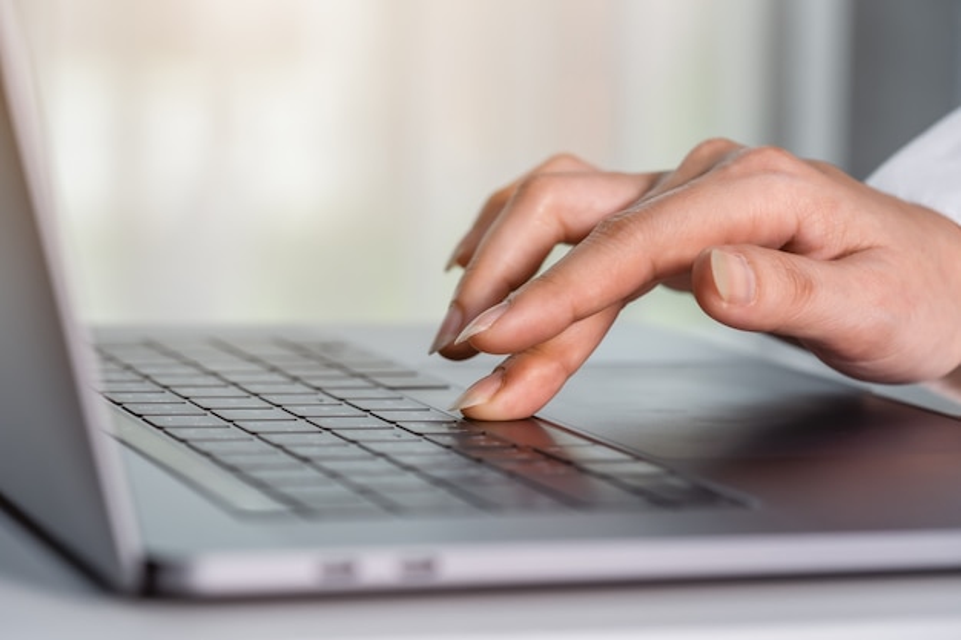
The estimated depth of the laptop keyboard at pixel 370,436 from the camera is 535 mm.
